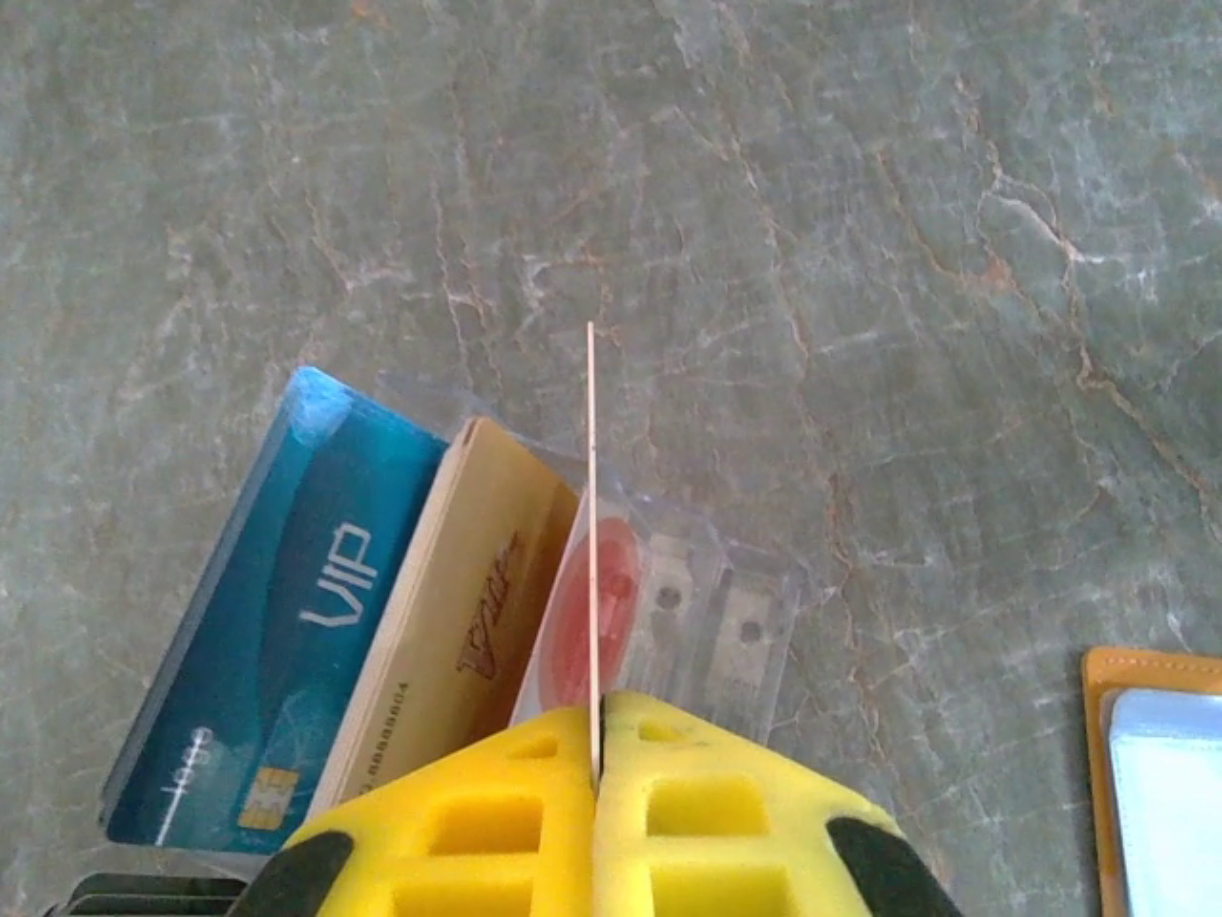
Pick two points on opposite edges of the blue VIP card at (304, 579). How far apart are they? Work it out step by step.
Actual span ≈ 8.8 cm
Opposite edges: (183, 847), (383, 409)
Span in pixels = sqrt((383 - 183)^2 + (847 - 409)^2) = 482 px
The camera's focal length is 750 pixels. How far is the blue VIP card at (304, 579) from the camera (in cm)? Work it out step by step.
Depth = focal length * actual span / span in pixels = 750 * 8.8 / 482 = 13.7 cm
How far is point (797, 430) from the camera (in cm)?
24.9
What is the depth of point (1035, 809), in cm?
20.2
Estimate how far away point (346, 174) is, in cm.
31.6
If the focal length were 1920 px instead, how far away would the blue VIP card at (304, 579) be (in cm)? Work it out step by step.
Depth = focal length * actual span / span in pixels = 1920 * 8.8 / 482 = 35.1 cm
